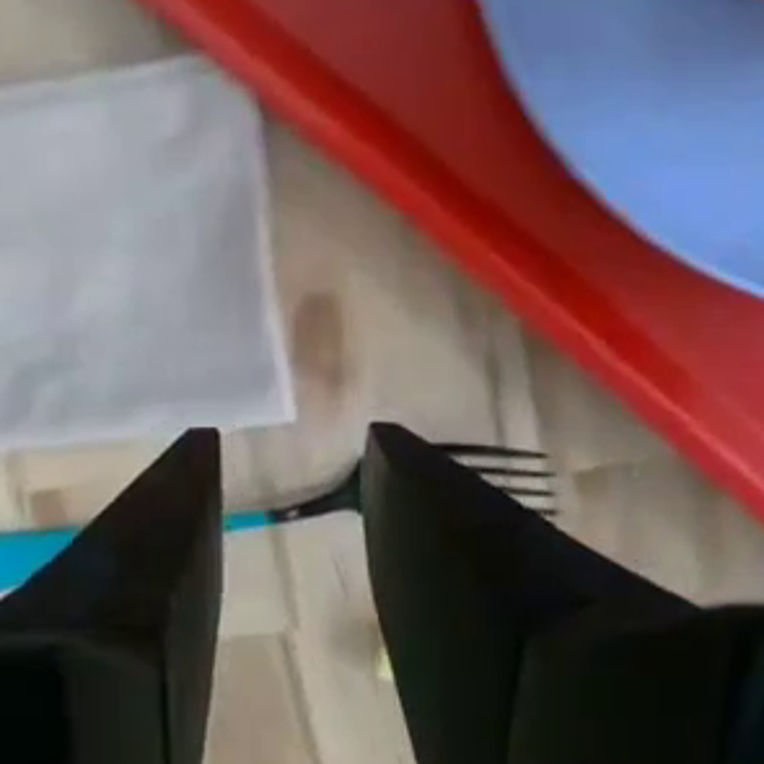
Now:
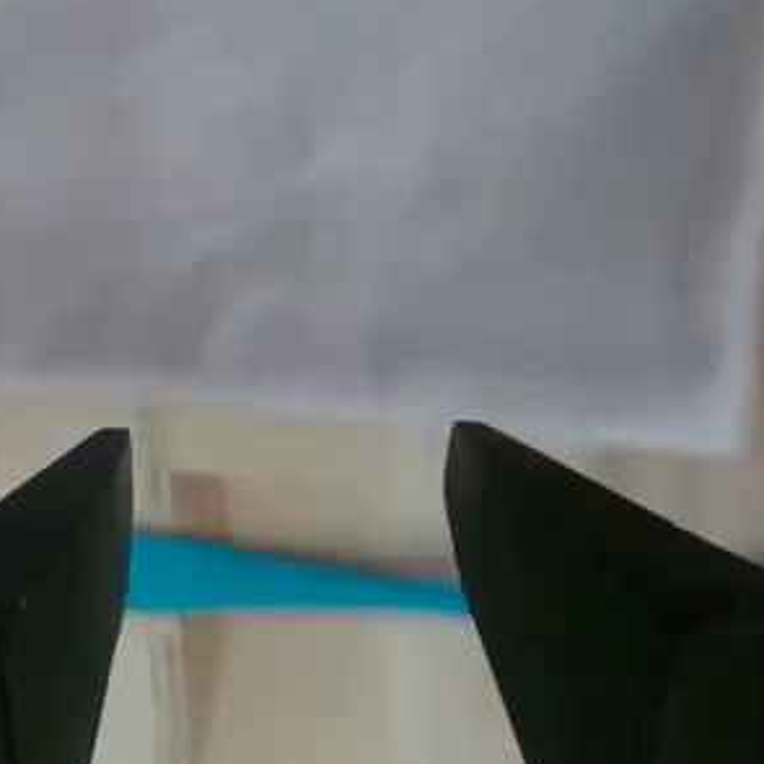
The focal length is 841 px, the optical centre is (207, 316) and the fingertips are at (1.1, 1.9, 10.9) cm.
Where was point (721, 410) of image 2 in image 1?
[282, 399]
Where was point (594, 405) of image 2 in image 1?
[223, 407]
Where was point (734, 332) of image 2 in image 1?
[278, 360]
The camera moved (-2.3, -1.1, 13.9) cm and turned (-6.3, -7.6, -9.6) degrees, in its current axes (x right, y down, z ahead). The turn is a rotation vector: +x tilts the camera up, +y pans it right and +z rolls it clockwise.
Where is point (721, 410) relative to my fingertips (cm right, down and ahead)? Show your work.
Match in image 1: (282, 399)
Lens distortion: small
Corrected for the turn = (282, 399) rotated by (6.3, 7.6, 9.6) degrees = (388, 328)
Disparity in x = 388 - 721 = -333 px
Pixels from centre = 388 - 207 = 181 px
Depth = (focal length * move right - pixels from centre * move ahead) / disparity = (841 * (-2.3) - 181 * 13.9) / (-333) = (-1934.3 - 2515.9) / (-333) = -4450.2 / (-333) = 13.4 cm
Right of the camera = (x - centre x) * depth / focal length = (721 - 207) * 13.4 / 841 = 8.2 cm
Down from the camera = (y - centre y) * depth / focal length = (410 - 316) * 13.4 / 841 = 1.5 cm
From the fingertips = (right, down, depth) - fingertips = (8.2, 1.5, 13.4) - (1.1, 1.9, 10.9) = (7.1, -0.4, 2.5) cm
If I closed now, would that point be between the fingertips? no
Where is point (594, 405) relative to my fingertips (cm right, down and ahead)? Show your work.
Match in image 1: (223, 407)
Lens distortion: small
Corrected for the turn = (223, 407) rotated by (6.3, 7.6, 9.6) degrees = (327, 326)
Disparity in x = 327 - 594 = -267 px
Pixels from centre = 327 - 207 = 120 px
Depth = (focal length * move right - pixels from centre * move ahead) / disparity = (841 * (-2.3) - 120 * 13.9) / (-267) = (-1934.3 - 1668) / (-267) = -3602.3 / (-267) = 13.5 cm
Right of the camera = (x - centre x) * depth / focal length = (594 - 207) * 13.5 / 841 = 6.2 cm
Down from the camera = (y - centre y) * depth / focal length = (405 - 316) * 13.5 / 841 = 1.4 cm
From the fingertips = (right, down, depth) - fingertips = (6.2, 1.4, 13.5) - (1.1, 1.9, 10.9) = (5.1, -0.5, 2.6) cm
If I closed now, would that point be between the fingertips? no
